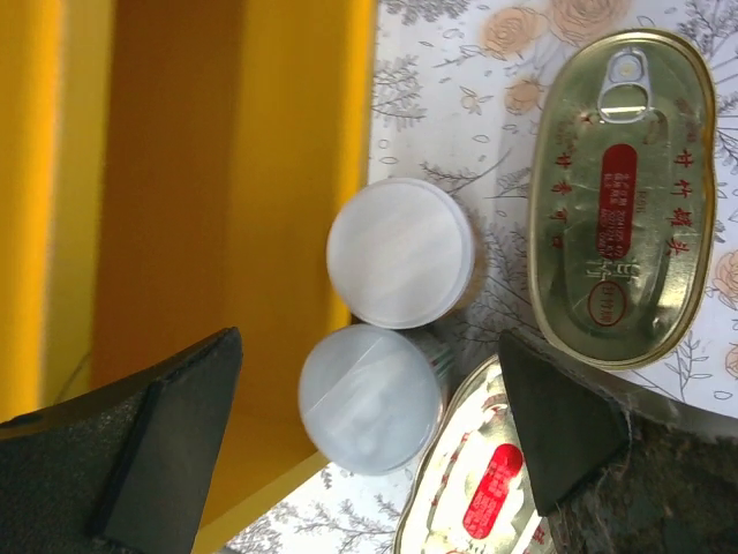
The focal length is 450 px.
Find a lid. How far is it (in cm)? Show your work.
Position in the image: (400, 241)
Opposite edges: (400, 179), (400, 328)
Size in the image = 328 − 179 = 149 px
Real size ≈ 6.4 cm
Distance = focal length × real size ÷ size in the image = 450 × 6.4 ÷ 149 = 19.3 cm
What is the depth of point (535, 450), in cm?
11.8
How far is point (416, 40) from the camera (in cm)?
27.2
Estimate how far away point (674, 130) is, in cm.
18.6
